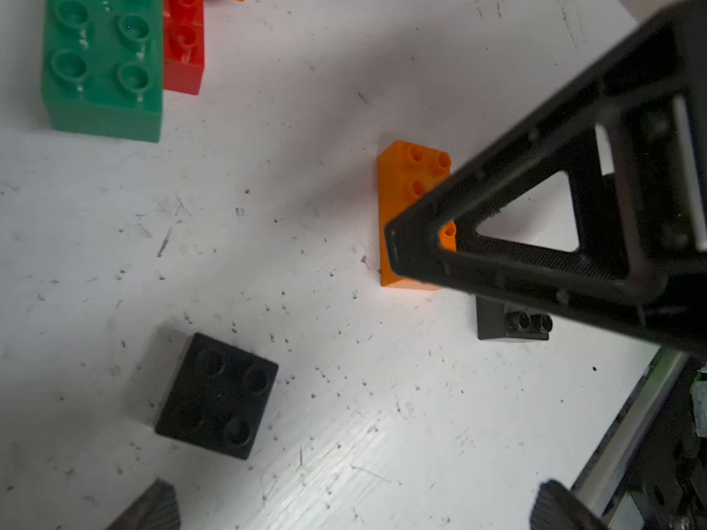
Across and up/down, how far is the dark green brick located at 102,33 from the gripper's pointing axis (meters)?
Left: 0.08 meters, up: 0.09 meters
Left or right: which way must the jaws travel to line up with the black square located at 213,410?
Left
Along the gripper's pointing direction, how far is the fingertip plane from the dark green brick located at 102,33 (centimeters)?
About 8 centimeters
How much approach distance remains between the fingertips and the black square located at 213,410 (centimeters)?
About 4 centimeters
